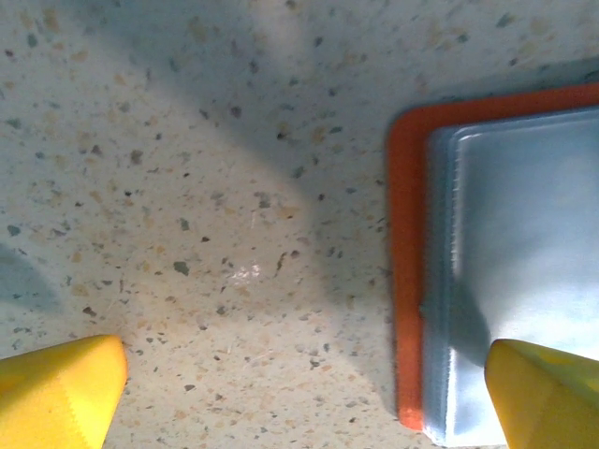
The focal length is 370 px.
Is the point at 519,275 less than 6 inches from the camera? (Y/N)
Y

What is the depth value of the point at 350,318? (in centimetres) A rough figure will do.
Somewhere near 10 centimetres.

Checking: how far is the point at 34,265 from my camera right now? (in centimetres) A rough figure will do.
I'd say 9 centimetres.

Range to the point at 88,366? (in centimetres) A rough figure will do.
That's 8 centimetres.

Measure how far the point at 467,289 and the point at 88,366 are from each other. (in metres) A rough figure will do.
The distance is about 0.09 metres.

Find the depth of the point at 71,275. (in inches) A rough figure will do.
Close to 4 inches.

